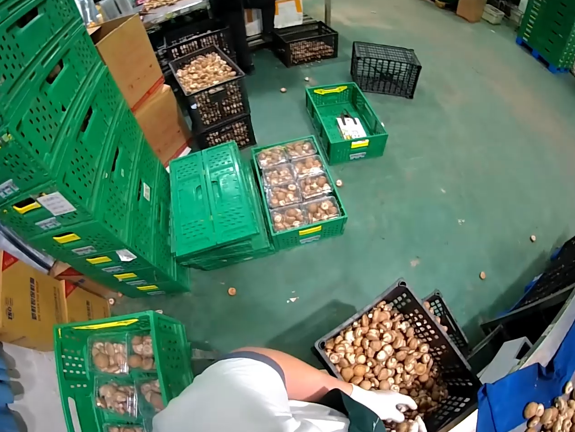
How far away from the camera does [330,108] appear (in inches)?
75.14

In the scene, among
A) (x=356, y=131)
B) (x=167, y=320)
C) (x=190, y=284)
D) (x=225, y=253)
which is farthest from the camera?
(x=356, y=131)

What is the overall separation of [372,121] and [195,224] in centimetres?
130.7

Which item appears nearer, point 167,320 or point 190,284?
point 167,320

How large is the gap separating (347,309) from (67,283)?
1.440m

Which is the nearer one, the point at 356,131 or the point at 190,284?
the point at 190,284

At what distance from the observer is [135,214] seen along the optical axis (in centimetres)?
98.2

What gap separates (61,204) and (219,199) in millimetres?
783

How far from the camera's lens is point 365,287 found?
137.4 centimetres

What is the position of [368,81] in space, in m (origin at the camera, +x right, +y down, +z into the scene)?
(0.668, -1.094, 2.029)

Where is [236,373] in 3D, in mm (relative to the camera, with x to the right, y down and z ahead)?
(-52, 161, 249)

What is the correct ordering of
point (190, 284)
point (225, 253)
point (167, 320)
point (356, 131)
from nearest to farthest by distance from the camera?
point (167, 320)
point (225, 253)
point (190, 284)
point (356, 131)

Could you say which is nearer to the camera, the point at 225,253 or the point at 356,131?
the point at 225,253

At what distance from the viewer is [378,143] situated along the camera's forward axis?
5.496ft

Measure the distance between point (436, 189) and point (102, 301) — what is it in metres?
2.167

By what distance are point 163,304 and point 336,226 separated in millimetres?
1026

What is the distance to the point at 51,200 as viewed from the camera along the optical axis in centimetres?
57.2

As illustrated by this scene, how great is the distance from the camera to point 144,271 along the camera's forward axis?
1.094 metres

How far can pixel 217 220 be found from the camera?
1.236 metres

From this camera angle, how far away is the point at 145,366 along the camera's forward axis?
2.175 feet

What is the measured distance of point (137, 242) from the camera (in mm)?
966

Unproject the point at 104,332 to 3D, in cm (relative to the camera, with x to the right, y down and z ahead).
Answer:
(-59.9, 38.4, 71.8)

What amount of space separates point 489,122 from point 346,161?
1.080 meters
